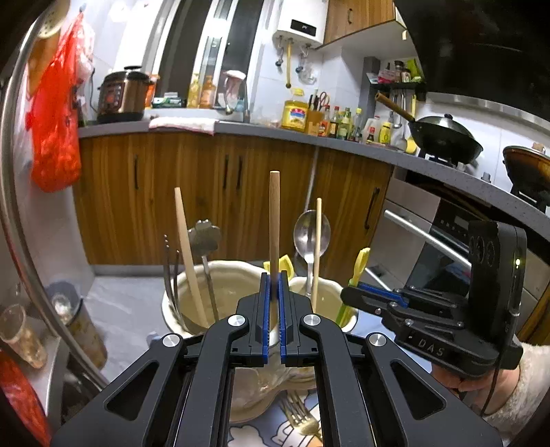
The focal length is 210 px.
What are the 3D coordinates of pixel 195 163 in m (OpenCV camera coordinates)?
(-0.336, -0.270, 0.820)

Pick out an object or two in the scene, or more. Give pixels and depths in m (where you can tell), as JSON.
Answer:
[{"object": "upright wooden chopstick", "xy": [274, 220]}, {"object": "cream ceramic holder", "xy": [236, 286], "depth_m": 0.158}]

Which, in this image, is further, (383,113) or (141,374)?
(383,113)

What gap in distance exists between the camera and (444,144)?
1.834ft

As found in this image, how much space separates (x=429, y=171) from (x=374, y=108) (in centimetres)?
108.4

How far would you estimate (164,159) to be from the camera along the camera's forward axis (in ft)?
2.505

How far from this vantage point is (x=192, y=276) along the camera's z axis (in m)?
0.133

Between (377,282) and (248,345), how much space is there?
0.647 metres

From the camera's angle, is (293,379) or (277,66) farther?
(277,66)

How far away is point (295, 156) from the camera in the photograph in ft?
3.159

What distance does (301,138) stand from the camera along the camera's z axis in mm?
913

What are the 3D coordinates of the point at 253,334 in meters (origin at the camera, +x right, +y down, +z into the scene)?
(-0.009, 0.042, 0.075)

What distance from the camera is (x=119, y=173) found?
702 millimetres

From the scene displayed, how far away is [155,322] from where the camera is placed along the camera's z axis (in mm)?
751

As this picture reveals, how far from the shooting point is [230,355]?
6.6 cm

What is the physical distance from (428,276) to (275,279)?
1.916ft

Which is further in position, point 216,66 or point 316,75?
point 316,75

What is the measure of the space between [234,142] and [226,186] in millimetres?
202
